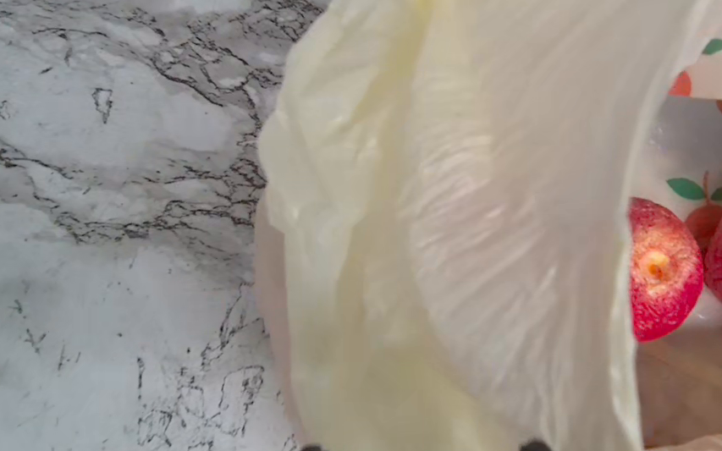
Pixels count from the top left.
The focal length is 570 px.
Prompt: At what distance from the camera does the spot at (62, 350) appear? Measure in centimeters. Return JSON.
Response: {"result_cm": 22.9}

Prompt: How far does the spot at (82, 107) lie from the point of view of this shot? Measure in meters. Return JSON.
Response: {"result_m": 0.250}

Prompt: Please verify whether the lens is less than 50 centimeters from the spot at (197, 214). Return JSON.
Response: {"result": true}

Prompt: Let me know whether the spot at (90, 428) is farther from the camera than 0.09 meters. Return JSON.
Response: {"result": true}

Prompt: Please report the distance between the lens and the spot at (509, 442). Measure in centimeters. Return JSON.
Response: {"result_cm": 11.0}

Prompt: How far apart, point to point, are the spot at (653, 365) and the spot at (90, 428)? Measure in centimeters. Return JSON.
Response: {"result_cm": 22.5}

